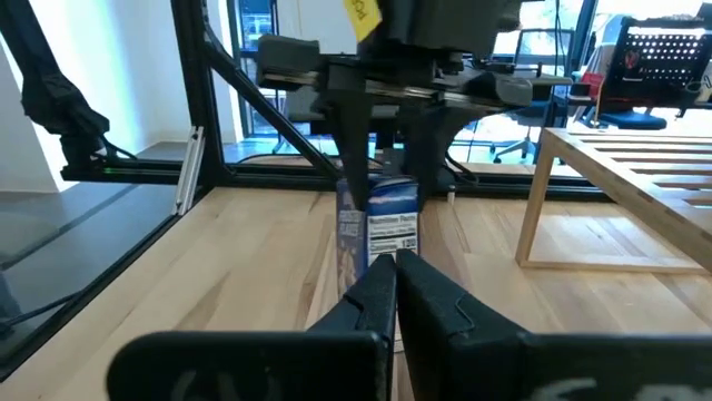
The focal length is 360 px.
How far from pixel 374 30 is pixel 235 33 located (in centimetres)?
355.2

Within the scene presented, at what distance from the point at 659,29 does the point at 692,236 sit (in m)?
2.46

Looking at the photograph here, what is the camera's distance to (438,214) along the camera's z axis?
1.857 feet

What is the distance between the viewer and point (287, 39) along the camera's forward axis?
0.20m

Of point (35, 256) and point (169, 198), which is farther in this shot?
point (35, 256)

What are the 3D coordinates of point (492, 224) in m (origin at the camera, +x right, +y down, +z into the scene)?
(0.197, 0.036, 0.543)

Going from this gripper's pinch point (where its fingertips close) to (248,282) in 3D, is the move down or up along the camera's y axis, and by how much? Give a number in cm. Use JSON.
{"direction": "down", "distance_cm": 7.4}

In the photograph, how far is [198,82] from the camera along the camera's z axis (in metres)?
0.57

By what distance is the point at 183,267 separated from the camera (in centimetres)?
43.0

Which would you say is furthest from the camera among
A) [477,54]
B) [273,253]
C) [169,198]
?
[169,198]

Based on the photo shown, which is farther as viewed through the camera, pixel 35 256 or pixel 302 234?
pixel 35 256

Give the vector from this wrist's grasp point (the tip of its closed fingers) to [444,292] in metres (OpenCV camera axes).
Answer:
(0.007, 0.001, -0.034)

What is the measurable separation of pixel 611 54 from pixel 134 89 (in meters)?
3.71

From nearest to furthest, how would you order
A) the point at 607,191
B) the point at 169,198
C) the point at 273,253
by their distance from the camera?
1. the point at 607,191
2. the point at 273,253
3. the point at 169,198

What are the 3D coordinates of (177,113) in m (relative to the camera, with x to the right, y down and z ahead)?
(-1.715, -0.810, 3.329)

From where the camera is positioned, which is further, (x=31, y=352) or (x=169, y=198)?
(x=169, y=198)

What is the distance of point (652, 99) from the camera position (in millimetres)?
2109

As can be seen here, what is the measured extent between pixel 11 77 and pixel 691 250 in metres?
3.30

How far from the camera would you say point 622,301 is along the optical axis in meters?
0.39

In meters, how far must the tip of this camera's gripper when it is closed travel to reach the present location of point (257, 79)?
0.14

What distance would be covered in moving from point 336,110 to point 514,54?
342.4 cm

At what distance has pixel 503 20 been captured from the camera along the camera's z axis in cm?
18.5

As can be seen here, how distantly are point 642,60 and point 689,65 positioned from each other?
0.25 meters

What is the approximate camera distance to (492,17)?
180 millimetres

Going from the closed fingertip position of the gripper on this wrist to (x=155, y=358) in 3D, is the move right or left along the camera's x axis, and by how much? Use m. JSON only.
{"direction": "left", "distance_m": 0.031}

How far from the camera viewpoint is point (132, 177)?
666 mm

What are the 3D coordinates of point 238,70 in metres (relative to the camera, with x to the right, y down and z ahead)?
(-0.196, -0.206, 0.570)
